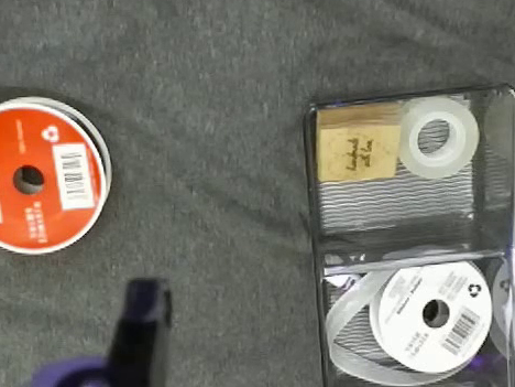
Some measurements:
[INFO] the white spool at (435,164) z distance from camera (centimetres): 53.7
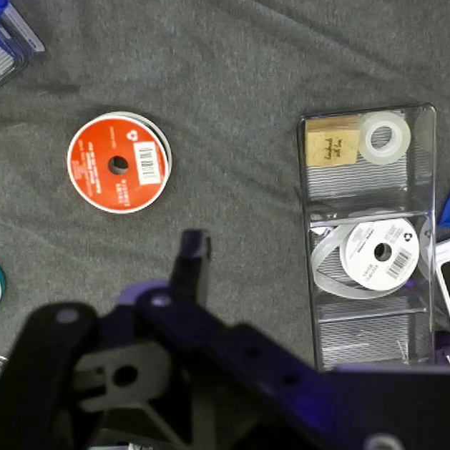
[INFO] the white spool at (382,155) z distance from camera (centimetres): 53.7
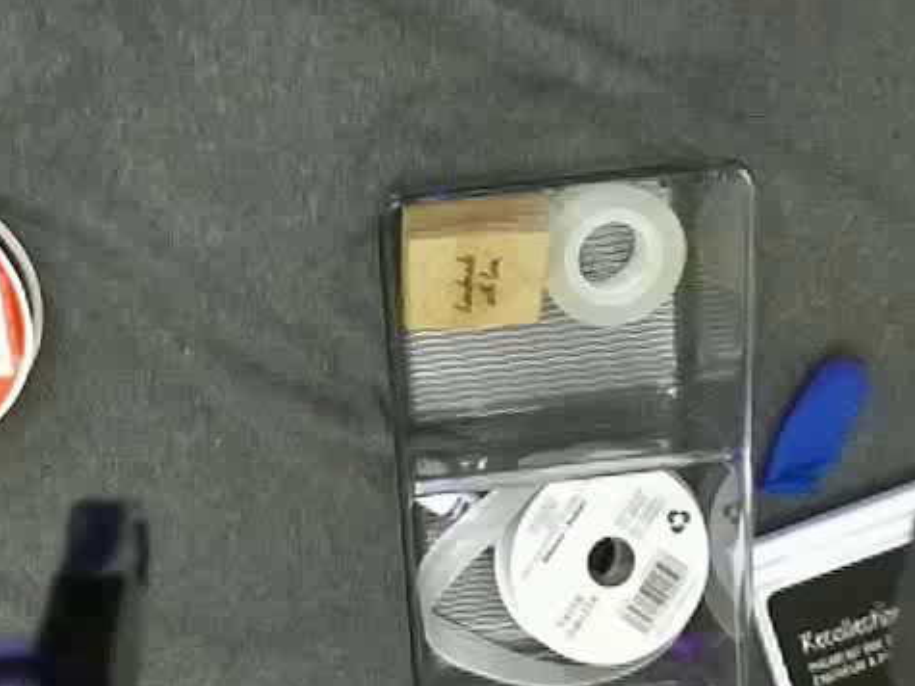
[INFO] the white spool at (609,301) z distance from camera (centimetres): 53.7
